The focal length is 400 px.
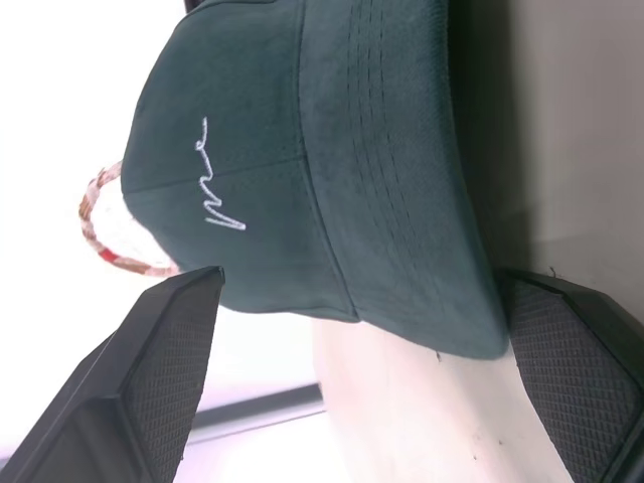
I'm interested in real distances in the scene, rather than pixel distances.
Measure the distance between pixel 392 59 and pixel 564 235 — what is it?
5.5 centimetres

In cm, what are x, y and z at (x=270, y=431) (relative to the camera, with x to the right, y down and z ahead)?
(-11.5, 40.5, 85.7)

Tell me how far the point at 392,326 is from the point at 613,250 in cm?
8.1

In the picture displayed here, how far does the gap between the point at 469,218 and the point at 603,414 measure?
44 mm

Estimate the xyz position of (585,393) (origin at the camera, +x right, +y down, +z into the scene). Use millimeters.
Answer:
(45, 26, 69)

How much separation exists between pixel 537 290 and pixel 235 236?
4.43 inches

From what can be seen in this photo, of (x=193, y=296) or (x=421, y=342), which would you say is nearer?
(x=193, y=296)

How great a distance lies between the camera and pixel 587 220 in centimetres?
8.3

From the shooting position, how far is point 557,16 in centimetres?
8.0

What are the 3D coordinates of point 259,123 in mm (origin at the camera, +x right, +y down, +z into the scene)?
(-22, -41, 134)

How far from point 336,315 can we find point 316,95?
0.096m

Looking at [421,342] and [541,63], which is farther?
[421,342]

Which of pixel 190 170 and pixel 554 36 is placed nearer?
pixel 554 36

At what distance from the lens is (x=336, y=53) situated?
4.10 inches

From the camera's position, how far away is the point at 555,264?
9.4 cm

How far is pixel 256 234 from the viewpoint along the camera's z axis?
0.155 metres

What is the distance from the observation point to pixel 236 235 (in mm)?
160

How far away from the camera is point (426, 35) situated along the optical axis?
0.081 metres

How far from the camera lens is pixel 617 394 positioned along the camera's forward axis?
62 millimetres

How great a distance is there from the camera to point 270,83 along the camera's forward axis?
0.132 metres

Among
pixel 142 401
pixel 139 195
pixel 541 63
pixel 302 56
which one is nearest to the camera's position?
pixel 142 401

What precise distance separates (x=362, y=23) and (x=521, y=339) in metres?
0.082

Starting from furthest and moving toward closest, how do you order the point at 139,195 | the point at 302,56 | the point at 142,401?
1. the point at 139,195
2. the point at 302,56
3. the point at 142,401
